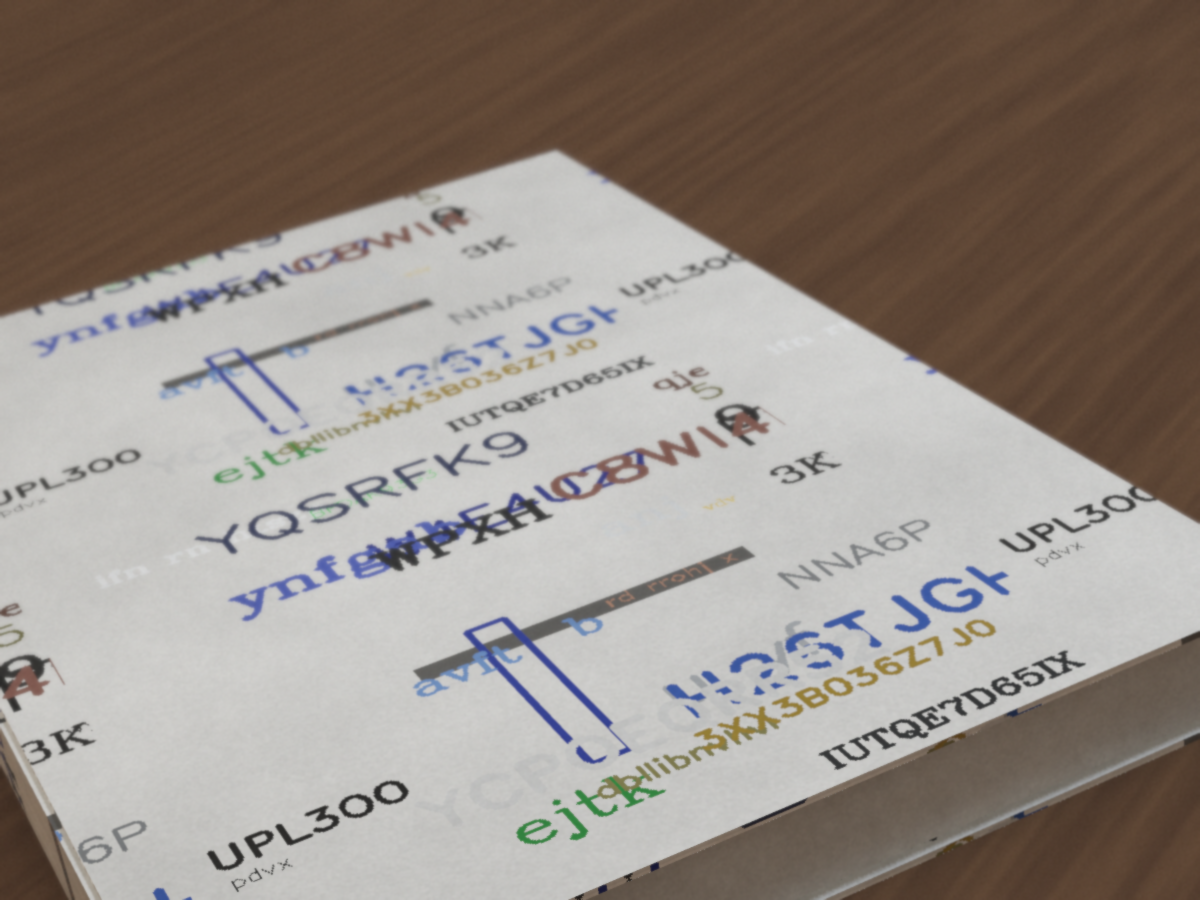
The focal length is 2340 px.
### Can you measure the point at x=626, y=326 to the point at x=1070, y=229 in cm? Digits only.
10

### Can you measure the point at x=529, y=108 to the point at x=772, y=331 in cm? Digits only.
18

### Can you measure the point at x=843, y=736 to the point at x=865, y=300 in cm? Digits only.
16

